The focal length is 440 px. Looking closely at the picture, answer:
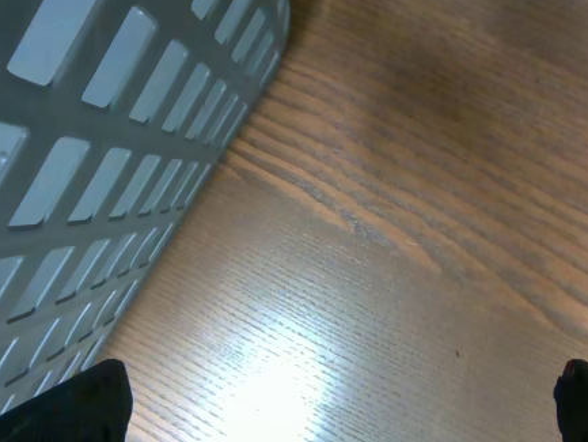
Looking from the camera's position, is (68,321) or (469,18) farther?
(469,18)

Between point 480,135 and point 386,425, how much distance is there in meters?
0.19

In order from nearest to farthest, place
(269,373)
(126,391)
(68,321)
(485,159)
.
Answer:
(126,391), (68,321), (485,159), (269,373)

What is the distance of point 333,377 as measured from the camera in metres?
0.28

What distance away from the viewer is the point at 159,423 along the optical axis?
29.8cm

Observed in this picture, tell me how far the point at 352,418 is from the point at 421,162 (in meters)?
0.17

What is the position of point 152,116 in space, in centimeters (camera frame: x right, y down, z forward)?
(-5.1, -3.8, 16.9)

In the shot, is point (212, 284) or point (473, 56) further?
point (212, 284)

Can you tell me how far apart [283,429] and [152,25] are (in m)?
0.24

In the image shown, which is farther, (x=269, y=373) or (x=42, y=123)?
(x=269, y=373)

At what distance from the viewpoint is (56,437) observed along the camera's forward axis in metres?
0.08

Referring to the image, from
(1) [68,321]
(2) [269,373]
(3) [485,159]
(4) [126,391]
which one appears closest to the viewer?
(4) [126,391]

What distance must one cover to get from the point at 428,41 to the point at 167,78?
17.2cm

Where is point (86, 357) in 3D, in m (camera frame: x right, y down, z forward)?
(-0.124, 0.082, 0.276)

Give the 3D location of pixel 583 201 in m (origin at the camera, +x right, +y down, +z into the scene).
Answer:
(0.172, -0.011, 0.246)

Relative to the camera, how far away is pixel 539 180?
0.25m

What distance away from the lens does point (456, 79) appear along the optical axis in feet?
0.85

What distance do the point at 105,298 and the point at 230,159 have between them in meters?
0.11

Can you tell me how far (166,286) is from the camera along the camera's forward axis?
0.972 feet

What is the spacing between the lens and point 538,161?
25.1cm

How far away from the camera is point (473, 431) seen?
258 mm

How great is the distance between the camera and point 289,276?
0.919ft

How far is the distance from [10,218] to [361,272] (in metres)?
0.19
